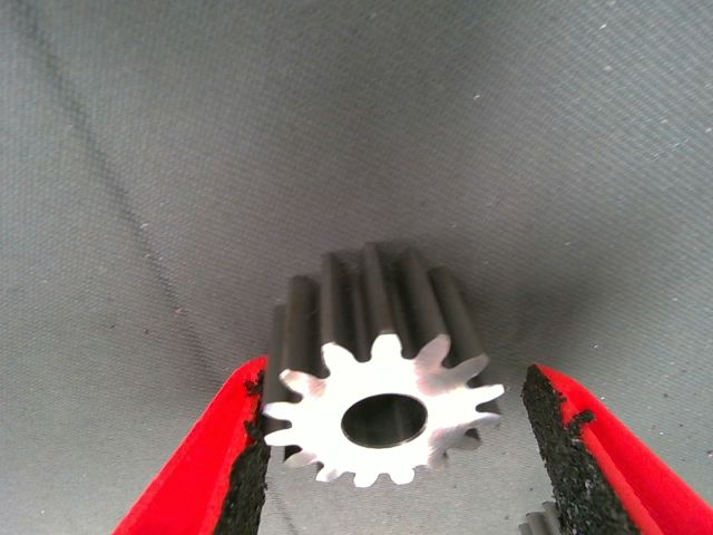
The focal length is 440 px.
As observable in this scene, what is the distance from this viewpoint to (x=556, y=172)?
2.98 inches

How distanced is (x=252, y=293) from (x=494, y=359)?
5.8cm

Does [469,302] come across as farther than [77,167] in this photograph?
Yes

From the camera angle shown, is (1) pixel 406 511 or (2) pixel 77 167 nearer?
(2) pixel 77 167

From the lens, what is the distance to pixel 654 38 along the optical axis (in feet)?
0.212

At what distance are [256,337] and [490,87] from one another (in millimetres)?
65

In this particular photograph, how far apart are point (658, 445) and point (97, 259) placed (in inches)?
6.27

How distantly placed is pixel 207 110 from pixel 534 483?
0.463 feet

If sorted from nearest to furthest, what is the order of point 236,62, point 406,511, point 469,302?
point 236,62 → point 469,302 → point 406,511

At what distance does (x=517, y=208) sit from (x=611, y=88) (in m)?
0.024

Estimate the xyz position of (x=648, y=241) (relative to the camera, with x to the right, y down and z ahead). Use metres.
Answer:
(0.057, -0.006, 0.086)

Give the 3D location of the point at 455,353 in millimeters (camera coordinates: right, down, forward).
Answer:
(14, 13, 68)

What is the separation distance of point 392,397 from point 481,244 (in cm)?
3.3

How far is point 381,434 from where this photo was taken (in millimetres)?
78

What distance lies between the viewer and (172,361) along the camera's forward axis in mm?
93

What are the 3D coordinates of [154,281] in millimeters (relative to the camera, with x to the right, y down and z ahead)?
(-39, 2, 81)

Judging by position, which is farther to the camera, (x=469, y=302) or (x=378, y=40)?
(x=469, y=302)

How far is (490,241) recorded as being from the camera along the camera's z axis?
0.271 ft

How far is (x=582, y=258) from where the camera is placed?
0.087 metres

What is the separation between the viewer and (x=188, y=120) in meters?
0.065

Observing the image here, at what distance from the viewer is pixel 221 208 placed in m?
0.074

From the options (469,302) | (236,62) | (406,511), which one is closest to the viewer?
(236,62)

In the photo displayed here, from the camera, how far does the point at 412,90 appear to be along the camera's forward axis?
0.066 meters
